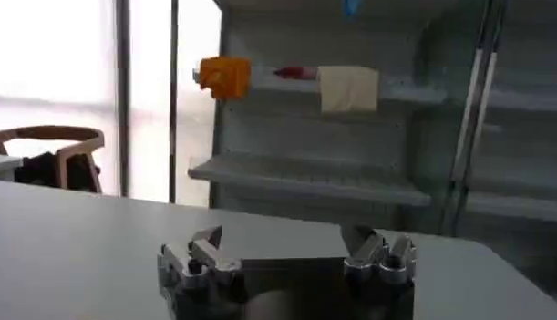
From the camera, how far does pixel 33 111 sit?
1987 mm

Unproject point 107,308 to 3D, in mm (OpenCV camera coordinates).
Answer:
(-179, 155, 307)

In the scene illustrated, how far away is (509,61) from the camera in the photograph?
4.145 feet

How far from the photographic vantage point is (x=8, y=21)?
1.899 meters

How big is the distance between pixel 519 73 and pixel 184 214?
1.456m

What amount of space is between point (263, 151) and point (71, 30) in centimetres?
144.6

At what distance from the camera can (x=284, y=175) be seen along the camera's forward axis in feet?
3.933

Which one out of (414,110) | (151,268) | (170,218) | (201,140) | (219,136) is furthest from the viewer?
(201,140)

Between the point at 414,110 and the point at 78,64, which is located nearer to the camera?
the point at 414,110

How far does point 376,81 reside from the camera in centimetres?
103.9

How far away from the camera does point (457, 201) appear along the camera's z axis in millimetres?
966

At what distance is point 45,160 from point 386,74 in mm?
1725

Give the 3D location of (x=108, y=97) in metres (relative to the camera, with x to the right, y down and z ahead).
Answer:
(-1.064, -0.391, 1.878)

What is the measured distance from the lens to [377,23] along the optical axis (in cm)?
135.0

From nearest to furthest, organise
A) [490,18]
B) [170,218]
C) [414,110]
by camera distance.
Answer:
[170,218] → [490,18] → [414,110]

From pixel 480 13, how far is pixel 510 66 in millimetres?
523

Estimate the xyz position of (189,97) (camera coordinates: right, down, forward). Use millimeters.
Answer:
(-513, -360, 1739)

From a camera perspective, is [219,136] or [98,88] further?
[98,88]

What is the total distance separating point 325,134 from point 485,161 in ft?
2.337

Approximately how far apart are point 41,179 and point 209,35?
3.716 ft

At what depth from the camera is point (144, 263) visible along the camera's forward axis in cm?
39.8

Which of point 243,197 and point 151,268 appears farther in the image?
point 243,197

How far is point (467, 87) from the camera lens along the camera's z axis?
0.912m
